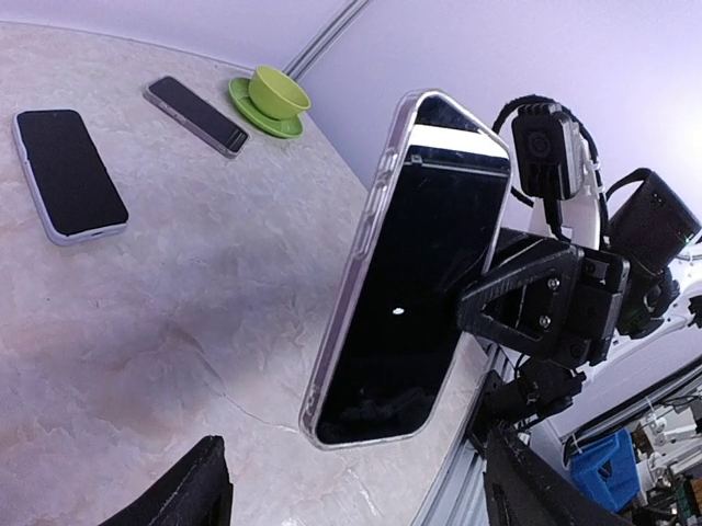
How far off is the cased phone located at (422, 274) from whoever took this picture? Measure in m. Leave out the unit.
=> 0.151
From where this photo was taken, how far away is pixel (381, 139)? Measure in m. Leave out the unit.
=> 0.764
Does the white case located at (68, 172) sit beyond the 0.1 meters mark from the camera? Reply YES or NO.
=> YES
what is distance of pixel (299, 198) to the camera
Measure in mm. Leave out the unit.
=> 517
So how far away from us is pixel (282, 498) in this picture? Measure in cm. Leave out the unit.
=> 24.3
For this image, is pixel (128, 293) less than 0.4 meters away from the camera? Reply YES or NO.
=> YES
